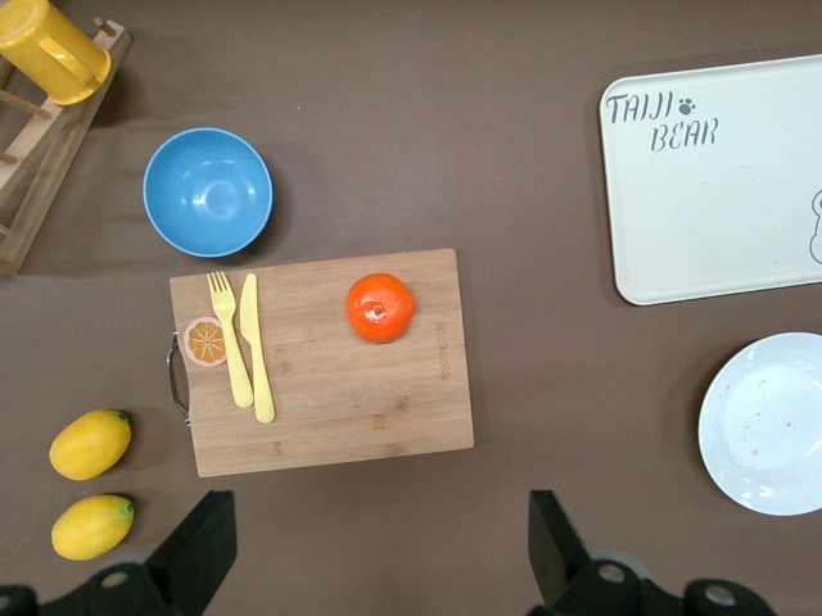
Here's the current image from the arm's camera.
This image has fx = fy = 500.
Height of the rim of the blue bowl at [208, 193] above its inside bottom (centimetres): 4.0 centimeters
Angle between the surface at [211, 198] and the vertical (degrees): 84°
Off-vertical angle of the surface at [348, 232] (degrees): 90°
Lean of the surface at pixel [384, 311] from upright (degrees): 86°
